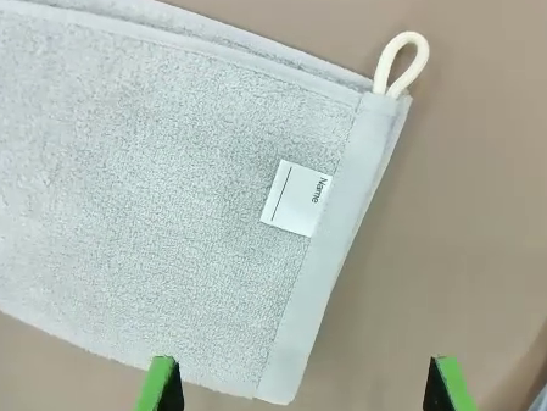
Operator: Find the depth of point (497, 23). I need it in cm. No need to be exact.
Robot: Approximately 19 cm
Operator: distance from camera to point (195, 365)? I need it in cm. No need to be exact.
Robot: Approximately 23 cm
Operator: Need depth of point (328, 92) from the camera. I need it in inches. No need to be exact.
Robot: Approximately 8 in
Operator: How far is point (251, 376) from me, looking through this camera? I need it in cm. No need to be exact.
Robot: Approximately 23 cm
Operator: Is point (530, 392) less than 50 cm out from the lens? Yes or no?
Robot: Yes
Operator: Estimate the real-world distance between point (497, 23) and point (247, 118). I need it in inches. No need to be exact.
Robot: Approximately 5 in
